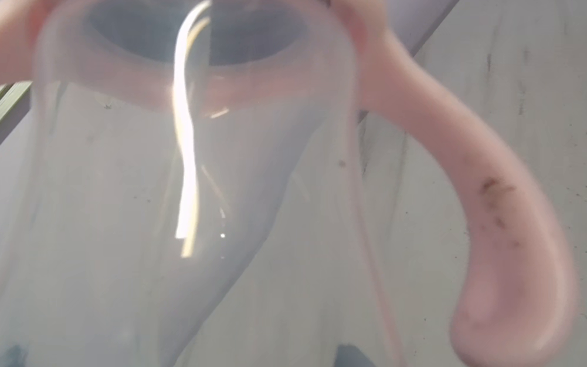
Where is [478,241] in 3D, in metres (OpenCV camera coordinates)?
(0.032, 0.009, 0.086)

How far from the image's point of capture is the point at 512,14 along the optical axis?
0.570 m

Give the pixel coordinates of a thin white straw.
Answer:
[187,157]

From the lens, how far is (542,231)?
80 millimetres

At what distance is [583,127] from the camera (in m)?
0.434

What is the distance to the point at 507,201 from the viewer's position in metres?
0.080

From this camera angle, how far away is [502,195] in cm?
8.0

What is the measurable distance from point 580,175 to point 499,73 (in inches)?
6.30

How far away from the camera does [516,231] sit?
0.264 feet

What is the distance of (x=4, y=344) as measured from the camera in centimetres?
4.7

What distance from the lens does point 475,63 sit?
0.558 m

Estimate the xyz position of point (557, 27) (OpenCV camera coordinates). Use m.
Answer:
(0.282, -0.167, 0.518)
